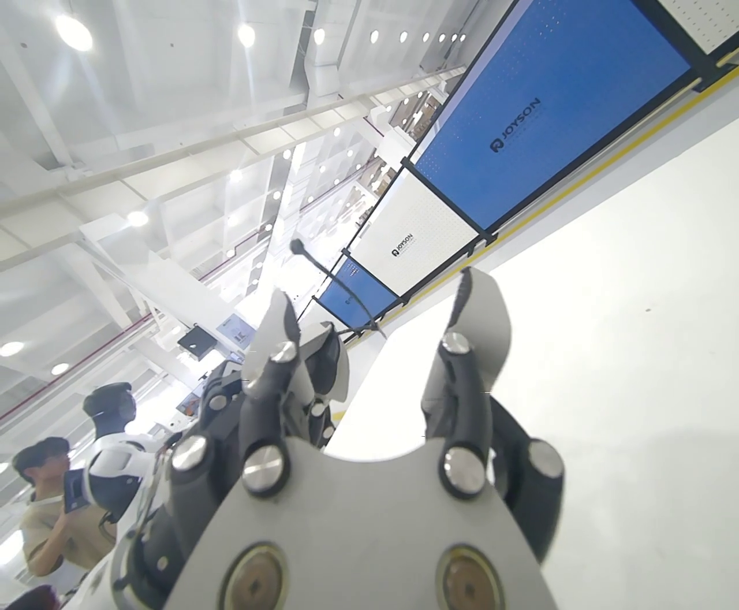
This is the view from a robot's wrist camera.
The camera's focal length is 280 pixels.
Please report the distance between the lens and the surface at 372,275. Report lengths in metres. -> 3.206
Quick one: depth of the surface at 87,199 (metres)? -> 4.789
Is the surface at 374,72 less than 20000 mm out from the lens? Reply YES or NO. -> YES
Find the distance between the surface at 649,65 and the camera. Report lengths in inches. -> 56.7
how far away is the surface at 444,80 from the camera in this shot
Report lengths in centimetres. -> 941.7
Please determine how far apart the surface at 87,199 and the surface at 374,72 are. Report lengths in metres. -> 8.354
